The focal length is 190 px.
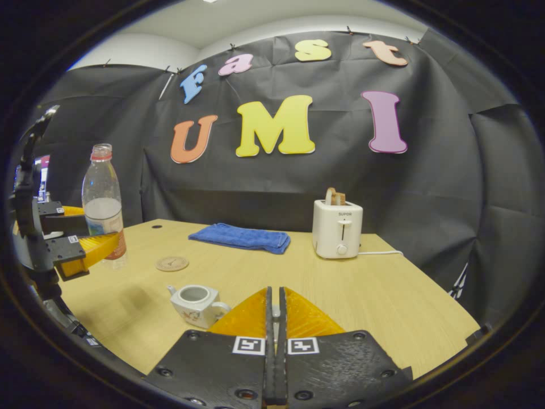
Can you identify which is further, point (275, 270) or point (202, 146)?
point (202, 146)

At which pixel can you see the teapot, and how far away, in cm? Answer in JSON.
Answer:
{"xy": [195, 302], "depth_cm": 18.9}

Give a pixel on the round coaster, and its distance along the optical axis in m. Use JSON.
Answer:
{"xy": [172, 263], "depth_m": 0.401}

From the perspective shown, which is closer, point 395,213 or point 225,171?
point 395,213

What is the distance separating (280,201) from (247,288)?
471mm

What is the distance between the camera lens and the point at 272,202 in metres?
0.757

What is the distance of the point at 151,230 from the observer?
2.280 ft

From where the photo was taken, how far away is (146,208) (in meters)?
1.006

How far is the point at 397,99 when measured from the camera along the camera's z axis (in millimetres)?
464

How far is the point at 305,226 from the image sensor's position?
2.397 ft

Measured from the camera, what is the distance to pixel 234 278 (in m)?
0.371

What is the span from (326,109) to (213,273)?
0.759 m

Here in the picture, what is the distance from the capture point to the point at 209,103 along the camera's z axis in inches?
33.47

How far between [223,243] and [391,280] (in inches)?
20.37

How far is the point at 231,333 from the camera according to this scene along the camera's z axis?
0.070m

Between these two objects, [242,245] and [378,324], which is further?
[242,245]

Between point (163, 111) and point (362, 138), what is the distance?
1.278m

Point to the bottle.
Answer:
[103, 207]

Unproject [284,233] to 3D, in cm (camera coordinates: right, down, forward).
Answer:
(4.4, 12.6, 67.8)

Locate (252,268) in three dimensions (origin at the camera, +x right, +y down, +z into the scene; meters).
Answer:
(-0.051, 0.182, 0.423)
